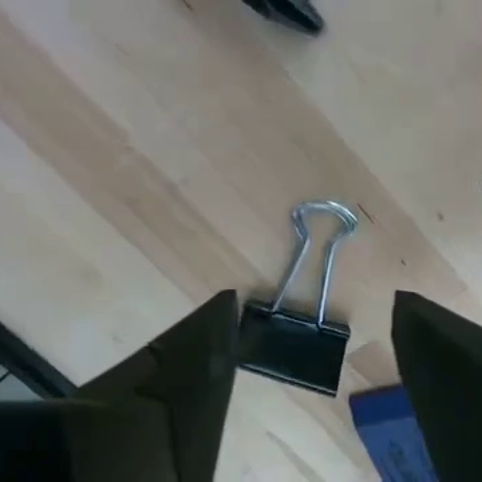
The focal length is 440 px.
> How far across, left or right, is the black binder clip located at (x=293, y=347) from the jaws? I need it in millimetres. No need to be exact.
left: 7 mm
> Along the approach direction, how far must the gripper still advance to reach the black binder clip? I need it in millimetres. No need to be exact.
12 mm
